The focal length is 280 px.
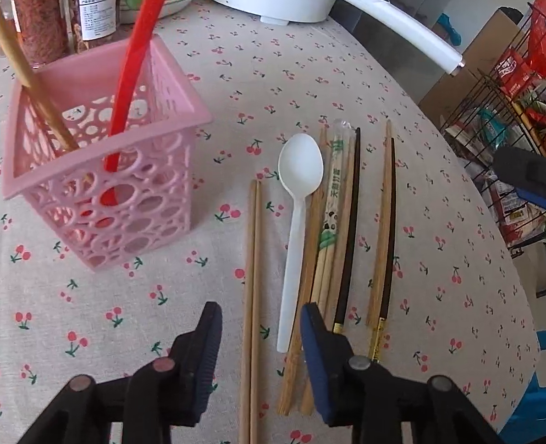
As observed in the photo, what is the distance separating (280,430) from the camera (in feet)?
0.432

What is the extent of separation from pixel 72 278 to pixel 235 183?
5.09 inches

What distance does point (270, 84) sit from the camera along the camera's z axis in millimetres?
268

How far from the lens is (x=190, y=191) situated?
13.1 cm

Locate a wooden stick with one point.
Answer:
(11, 44)

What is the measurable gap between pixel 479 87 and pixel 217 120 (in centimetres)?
53.9

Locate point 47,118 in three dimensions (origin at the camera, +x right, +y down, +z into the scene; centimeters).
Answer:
(-10.6, -5.2, 9.6)

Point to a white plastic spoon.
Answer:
(298, 181)

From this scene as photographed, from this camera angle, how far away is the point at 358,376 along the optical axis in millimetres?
70

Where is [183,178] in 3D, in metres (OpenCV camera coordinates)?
(-0.039, -0.020, 0.119)

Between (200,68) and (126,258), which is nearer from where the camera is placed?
(126,258)

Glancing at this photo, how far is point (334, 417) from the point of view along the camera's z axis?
6.2cm

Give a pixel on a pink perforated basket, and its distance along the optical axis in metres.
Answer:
[103, 191], 0.093 metres

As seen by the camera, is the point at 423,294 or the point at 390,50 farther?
the point at 390,50

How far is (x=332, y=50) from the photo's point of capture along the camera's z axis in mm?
350

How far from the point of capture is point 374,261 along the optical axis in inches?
8.05

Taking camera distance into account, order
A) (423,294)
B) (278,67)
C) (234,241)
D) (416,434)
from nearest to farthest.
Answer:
(416,434) < (234,241) < (423,294) < (278,67)

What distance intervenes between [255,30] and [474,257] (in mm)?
384

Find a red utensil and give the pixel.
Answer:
(135, 53)

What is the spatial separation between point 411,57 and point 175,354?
1410 mm

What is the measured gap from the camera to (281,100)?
0.855 ft
